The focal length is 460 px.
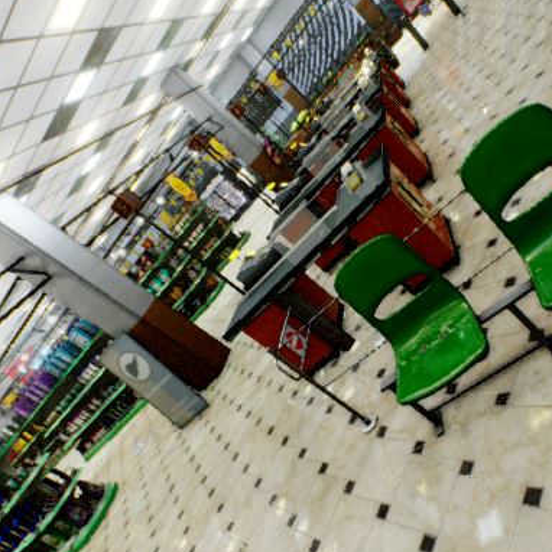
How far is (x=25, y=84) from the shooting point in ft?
26.3

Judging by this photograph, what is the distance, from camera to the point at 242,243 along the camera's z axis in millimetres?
16938

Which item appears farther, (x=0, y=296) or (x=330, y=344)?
(x=0, y=296)

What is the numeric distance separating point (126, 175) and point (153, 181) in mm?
7156

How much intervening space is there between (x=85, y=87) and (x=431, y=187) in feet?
25.4

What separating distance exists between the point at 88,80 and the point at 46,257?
455cm

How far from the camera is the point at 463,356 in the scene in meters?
2.16

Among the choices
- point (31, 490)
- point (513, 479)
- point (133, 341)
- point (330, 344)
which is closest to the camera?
point (513, 479)

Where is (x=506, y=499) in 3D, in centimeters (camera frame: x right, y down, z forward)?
(111, 107, 200)

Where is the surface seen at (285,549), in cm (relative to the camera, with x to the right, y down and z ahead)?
(8, 198, 317)

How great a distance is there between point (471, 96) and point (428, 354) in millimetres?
5599

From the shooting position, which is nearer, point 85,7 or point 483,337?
point 483,337

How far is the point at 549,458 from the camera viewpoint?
196 cm

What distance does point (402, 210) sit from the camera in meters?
3.65

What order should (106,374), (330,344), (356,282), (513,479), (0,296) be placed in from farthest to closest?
(0,296) > (106,374) > (330,344) > (356,282) > (513,479)

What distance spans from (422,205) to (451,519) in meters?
2.58

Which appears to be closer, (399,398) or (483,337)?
(483,337)

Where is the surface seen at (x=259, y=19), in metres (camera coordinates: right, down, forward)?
(-0.52, -11.31, 22.04)

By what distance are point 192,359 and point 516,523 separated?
20.8 feet

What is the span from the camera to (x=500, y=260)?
11.0 feet

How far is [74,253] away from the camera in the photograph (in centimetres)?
757

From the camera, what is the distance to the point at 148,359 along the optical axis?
7.15 meters

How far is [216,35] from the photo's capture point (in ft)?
55.3
